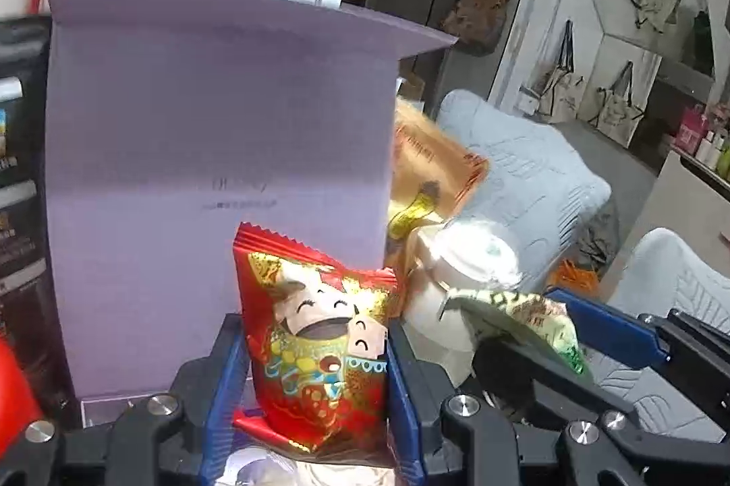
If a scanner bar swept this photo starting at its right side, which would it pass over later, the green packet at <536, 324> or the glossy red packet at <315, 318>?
The glossy red packet

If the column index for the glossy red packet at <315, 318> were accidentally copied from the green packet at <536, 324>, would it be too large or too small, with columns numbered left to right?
Too large

